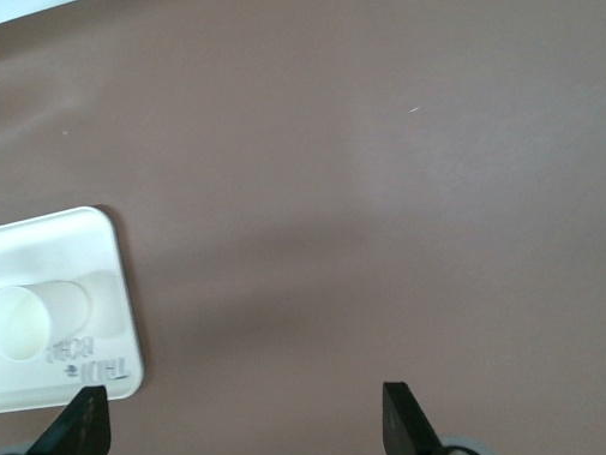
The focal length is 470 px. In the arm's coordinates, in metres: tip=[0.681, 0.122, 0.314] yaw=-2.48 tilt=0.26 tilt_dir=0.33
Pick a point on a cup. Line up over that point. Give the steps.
Cup: pixel (29, 317)
Going straight down, the gripper lands at: (337, 270)
Error right in the image ≈ -0.336 m
Error up in the image ≈ -0.053 m
Image right, in the arm's axes = (cos(yaw), sin(yaw)) = (cos(-2.48), sin(-2.48)) = (-0.789, -0.614)
Image up, in the arm's axes = (-sin(yaw), cos(yaw)) = (0.614, -0.789)
Move = error right · image right + error up · image up = -0.336 · (-0.789, -0.614) + (-0.053) · (0.614, -0.789) = (0.233, 0.248) m
Goal = tip + move = (0.681, 0.122) + (0.233, 0.248) = (0.914, 0.370) m
Distance to move = √(0.233² + 0.248²) = 0.340 m
Lined up already (within 0.02 m)? 0.340 ≥ 0.02, so no
